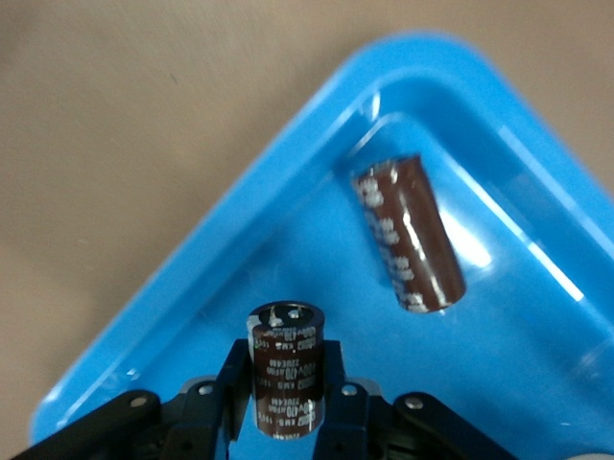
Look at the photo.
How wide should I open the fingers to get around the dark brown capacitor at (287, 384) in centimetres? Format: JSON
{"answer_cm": 2.7}
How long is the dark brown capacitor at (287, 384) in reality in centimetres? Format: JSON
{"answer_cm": 5.2}
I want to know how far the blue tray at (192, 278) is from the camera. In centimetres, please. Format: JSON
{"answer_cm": 14.7}
